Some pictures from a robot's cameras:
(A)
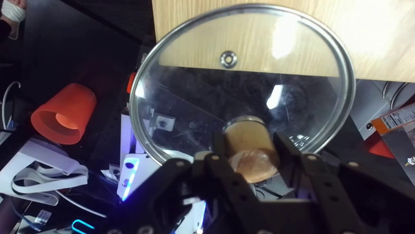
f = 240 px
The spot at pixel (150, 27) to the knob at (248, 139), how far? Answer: 25.3 centimetres
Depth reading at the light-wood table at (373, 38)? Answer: 29.3 centimetres
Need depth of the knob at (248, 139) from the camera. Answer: 15.8 centimetres
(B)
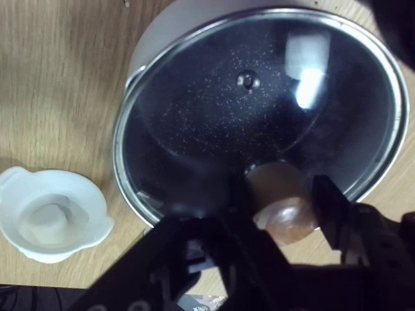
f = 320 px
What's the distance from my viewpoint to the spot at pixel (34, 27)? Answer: 20.4 centimetres
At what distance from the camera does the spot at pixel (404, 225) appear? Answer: 11.6 centimetres
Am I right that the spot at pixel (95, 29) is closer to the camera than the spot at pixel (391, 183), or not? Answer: yes
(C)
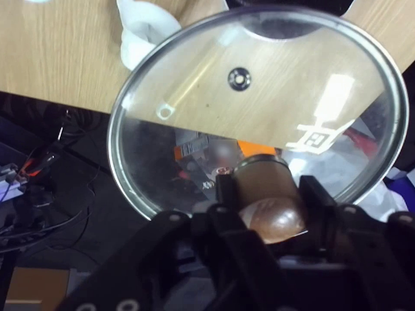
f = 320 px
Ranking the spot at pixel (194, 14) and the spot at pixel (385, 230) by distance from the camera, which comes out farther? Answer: the spot at pixel (194, 14)
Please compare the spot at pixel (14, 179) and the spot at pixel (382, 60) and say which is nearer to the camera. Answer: the spot at pixel (382, 60)
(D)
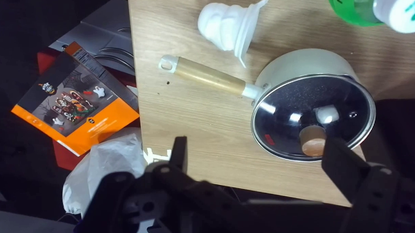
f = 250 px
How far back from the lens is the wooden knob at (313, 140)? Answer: 32.6 centimetres
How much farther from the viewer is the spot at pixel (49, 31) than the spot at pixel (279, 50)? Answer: 88.9 centimetres
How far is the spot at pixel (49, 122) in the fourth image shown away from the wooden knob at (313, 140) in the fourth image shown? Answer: 78.9 centimetres
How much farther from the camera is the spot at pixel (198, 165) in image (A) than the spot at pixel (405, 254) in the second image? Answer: 3.6 centimetres
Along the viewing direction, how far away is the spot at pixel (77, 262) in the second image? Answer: 36.2 centimetres
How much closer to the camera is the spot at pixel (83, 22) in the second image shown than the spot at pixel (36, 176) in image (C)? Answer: 42.0 centimetres
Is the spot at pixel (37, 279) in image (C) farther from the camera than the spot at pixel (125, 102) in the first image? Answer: yes
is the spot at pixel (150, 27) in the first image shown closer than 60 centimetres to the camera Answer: yes
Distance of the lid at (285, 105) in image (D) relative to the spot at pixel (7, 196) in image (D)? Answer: 306.8 centimetres
